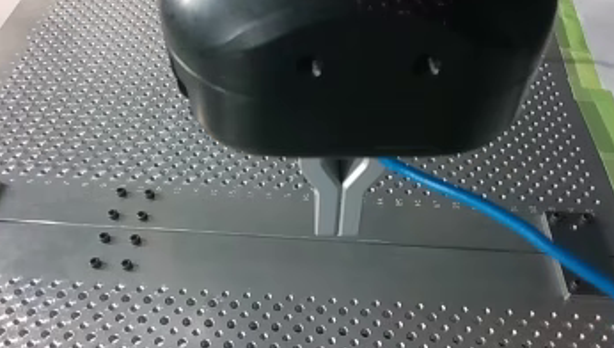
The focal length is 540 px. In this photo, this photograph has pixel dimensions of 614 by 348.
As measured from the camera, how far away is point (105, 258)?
20.30 inches

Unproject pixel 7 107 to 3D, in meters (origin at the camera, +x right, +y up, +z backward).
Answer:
(-0.366, 0.081, -0.661)

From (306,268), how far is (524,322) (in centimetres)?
20.3

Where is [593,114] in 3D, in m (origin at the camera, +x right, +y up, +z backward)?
(0.353, 0.073, -0.681)

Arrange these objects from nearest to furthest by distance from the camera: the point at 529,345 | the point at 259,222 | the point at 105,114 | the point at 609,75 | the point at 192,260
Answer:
the point at 529,345 → the point at 192,260 → the point at 259,222 → the point at 105,114 → the point at 609,75

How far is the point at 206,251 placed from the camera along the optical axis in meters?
0.525

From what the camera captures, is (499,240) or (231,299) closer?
(231,299)

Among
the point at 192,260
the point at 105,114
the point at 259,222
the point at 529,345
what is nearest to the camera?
the point at 529,345

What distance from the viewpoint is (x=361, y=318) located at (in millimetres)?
481

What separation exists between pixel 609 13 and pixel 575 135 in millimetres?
312

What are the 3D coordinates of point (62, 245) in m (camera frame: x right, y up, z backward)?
(-0.240, -0.071, -0.525)

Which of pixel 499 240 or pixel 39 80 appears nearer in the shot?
pixel 499 240

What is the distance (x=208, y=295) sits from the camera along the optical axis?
0.492 meters

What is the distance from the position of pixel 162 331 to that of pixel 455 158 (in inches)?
14.52

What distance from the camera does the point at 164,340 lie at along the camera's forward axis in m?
0.461

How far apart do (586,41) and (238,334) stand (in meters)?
0.647

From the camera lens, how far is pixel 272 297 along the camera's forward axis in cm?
49.2

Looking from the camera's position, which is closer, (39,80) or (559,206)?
(559,206)

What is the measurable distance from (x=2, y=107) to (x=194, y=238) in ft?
1.059

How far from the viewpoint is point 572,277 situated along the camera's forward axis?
0.512 m

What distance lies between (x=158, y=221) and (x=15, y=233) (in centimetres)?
14.1

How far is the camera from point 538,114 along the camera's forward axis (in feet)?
2.226

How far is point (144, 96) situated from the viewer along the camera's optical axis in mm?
683
